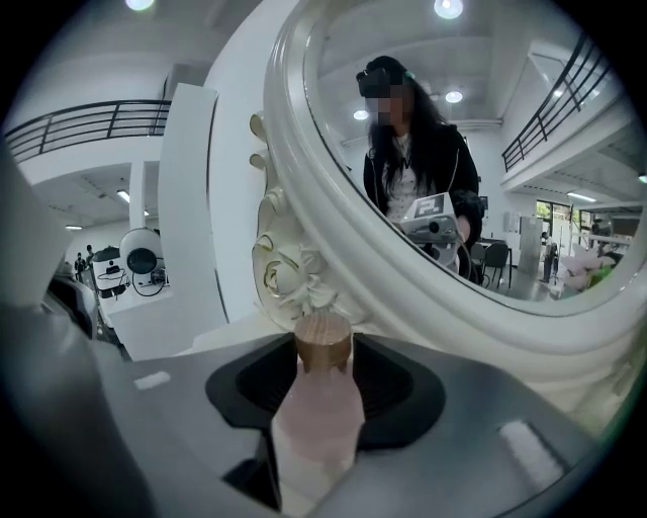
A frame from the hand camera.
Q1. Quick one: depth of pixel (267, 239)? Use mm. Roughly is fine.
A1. The camera is 191 millimetres from pixel (267, 239).

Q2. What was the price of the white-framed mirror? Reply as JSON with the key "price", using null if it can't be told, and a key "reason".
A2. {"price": null, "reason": "The photo does not show what the mirror cost."}

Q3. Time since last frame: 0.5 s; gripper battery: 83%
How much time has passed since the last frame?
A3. 0.5 s

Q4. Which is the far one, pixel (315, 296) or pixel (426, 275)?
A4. Pixel (315, 296).

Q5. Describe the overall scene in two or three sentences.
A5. A gripper holds a pale pink item with a wood-coloured top in front of a mirror with an ornate white frame. The mirror reflects a person with long dark hair who is holding a device in a bright indoor space. Upper levels with dark railings can be seen in the background.

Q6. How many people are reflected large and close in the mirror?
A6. There is one person reflected up close in the mirror.

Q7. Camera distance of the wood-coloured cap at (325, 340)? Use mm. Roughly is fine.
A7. Close to 85 millimetres.

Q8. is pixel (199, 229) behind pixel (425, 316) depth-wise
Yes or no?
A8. yes

